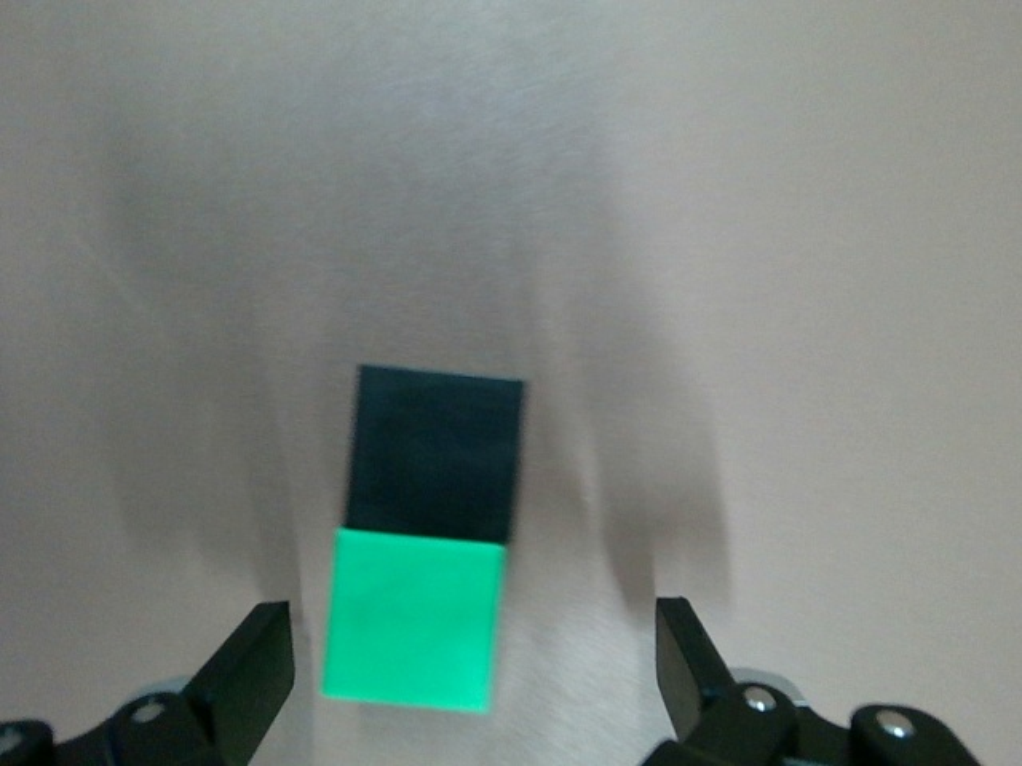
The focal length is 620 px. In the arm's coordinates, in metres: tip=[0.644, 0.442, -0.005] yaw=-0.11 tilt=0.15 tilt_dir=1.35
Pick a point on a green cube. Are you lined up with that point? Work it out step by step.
Green cube: at (417, 599)
Spot straight below the gripper: (474, 610)
Gap right in the image ≈ -0.010 m
Gap up in the image ≈ 0.015 m
Image right, in the arm's axes = (cos(yaw), sin(yaw)) = (cos(-0.11), sin(-0.11)) = (0.994, -0.110)
Image up, in the arm's axes = (-sin(yaw), cos(yaw)) = (0.110, 0.994)
Move = gap right × image right + gap up × image up = -0.010 × (0.994, -0.110) + 0.015 × (0.110, 0.994) = (-0.008, 0.016) m
Goal = tip + move = (0.644, 0.442) + (-0.008, 0.016) = (0.636, 0.458) m
Length of the move = √((-0.008)² + 0.016²) = 0.018 m
Lined up (within 0.02 m)? 0.018 < 0.02, so yes
